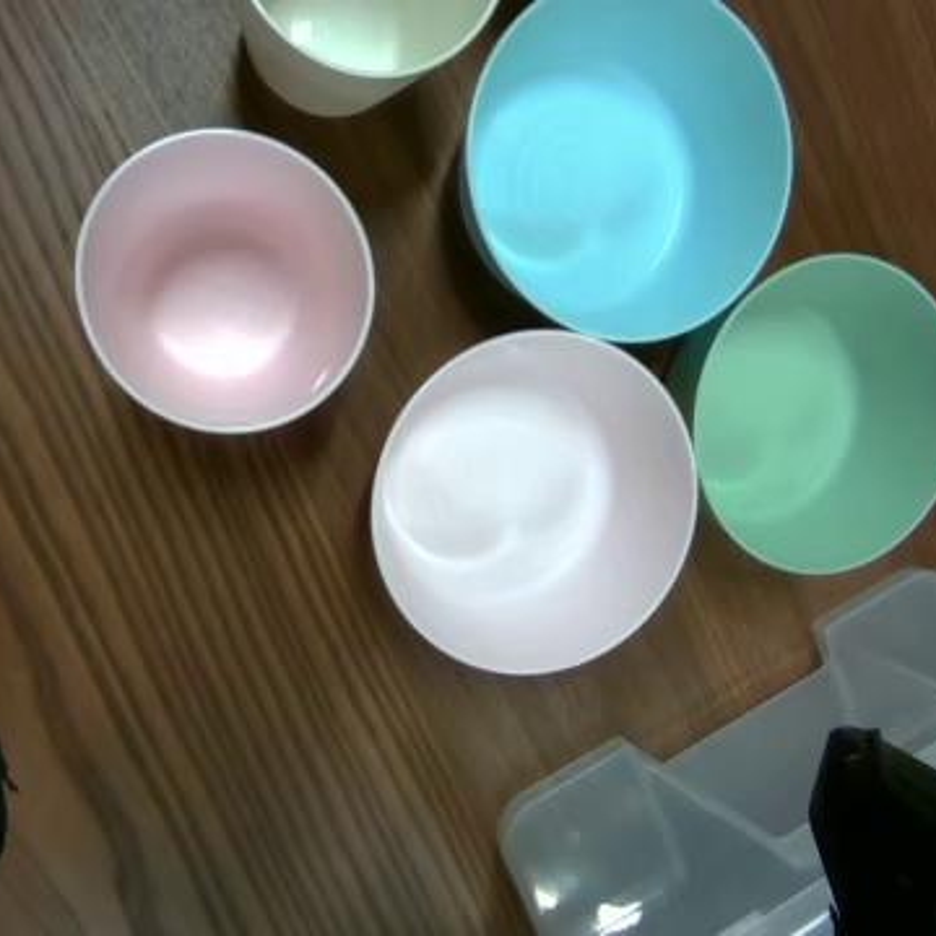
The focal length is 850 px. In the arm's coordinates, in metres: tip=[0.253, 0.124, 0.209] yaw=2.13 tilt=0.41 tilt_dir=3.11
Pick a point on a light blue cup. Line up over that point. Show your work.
Light blue cup: at (630, 154)
Going straight down, the gripper lands at: (267, 489)
Offset right in the image: about 0.138 m
Offset up in the image: about 0.128 m
Image right, in the arm's axes = (cos(yaw), sin(yaw)) = (cos(2.13), sin(2.13)) = (-0.531, 0.848)
Image up, in the arm's axes = (-sin(yaw), cos(yaw)) = (-0.848, -0.531)
Move = offset right * image right + offset up * image up = 0.138 * (-0.531, 0.848) + 0.128 * (-0.848, -0.531) = (-0.182, 0.049) m
Target = tip + move = (0.253, 0.124) + (-0.182, 0.049) = (0.071, 0.173) m
Distance to move = sqrt((-0.182)^2 + 0.049^2) = 0.188 m
Lined up to begin with (within 0.02 m)? 0.188 >= 0.02, so no
